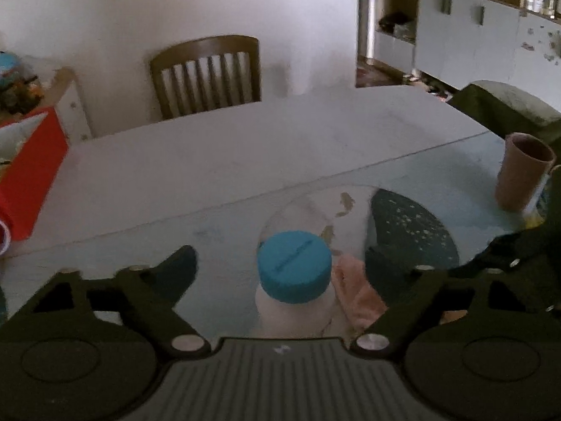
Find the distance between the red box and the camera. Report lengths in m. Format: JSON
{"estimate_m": 0.340}
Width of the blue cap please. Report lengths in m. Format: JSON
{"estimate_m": 0.037}
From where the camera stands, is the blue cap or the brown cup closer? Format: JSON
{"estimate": "blue cap"}
